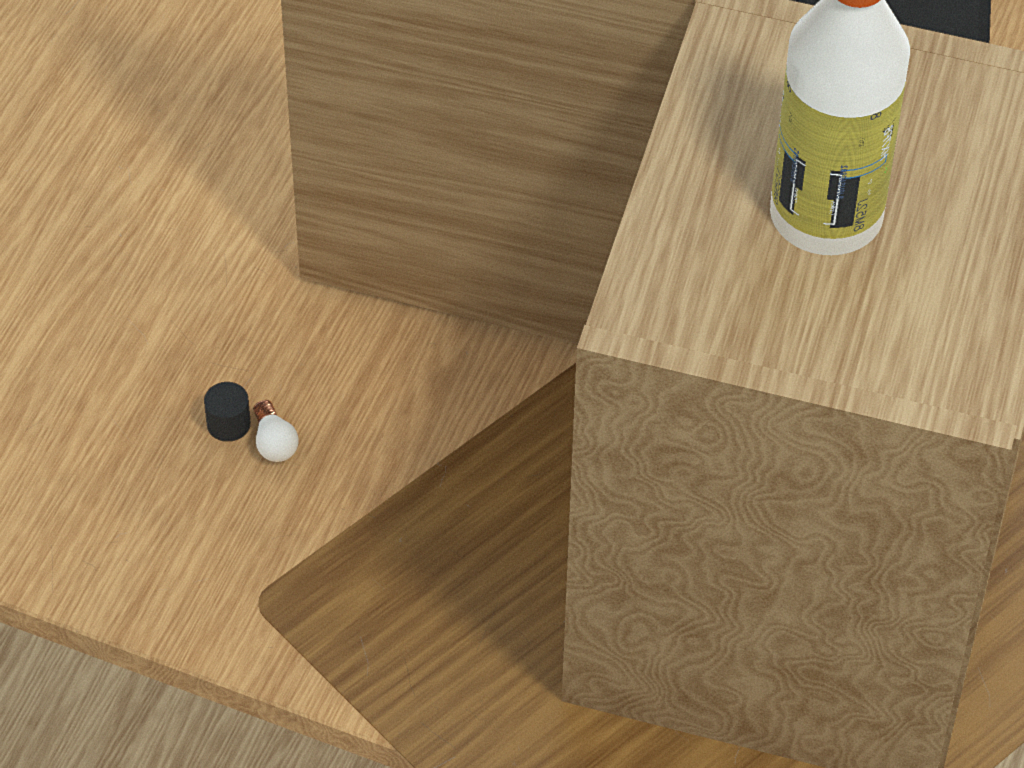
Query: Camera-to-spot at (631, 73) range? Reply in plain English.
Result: Relative to the camera, the spot at (631, 73) sits at a depth of 2.07 m.
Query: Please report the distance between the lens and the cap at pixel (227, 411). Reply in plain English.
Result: The camera is separated from the cap at pixel (227, 411) by 2.25 m.
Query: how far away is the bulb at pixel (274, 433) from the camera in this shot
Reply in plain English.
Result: The scene depth at the bulb at pixel (274, 433) is 2.24 m.
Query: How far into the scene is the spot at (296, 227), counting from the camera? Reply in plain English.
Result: The estimated depth of the spot at (296, 227) from the camera is 2.30 m.
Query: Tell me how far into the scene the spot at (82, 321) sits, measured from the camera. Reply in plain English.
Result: By my estimate, the spot at (82, 321) is 2.33 m from the camera.
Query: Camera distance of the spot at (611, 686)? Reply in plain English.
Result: From the lens, the spot at (611, 686) is about 2.11 m away.
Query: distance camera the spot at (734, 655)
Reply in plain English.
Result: Along the camera's viewing axis, the spot at (734, 655) is 2.04 m out.
